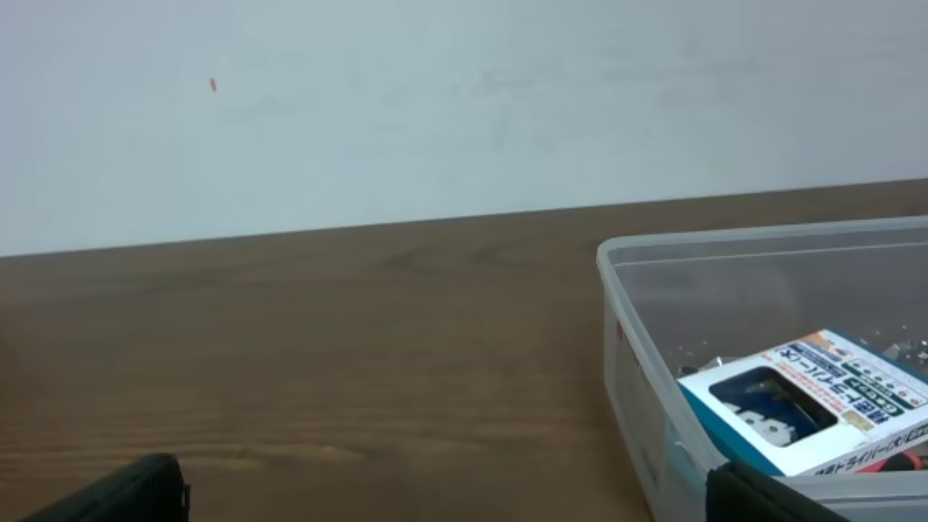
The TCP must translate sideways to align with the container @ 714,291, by 17.0 centimetres to the right.
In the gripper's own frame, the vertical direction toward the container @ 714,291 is down.
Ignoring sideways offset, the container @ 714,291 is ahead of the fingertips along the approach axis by 23.7 centimetres.
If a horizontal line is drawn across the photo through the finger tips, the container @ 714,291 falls above it.
